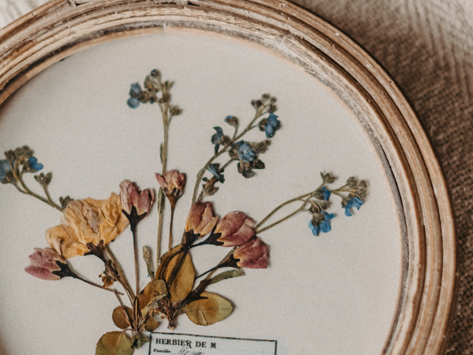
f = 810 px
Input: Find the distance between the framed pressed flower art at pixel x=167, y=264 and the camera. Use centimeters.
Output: 25.4 centimeters
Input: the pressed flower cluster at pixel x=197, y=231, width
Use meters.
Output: 0.108 meters
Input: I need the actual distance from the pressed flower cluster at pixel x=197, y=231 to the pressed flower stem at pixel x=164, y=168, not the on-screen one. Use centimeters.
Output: 2.3 centimeters
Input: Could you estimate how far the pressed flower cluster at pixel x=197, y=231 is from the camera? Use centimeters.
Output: 25.4 centimeters
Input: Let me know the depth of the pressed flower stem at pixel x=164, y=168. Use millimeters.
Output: 259 millimeters
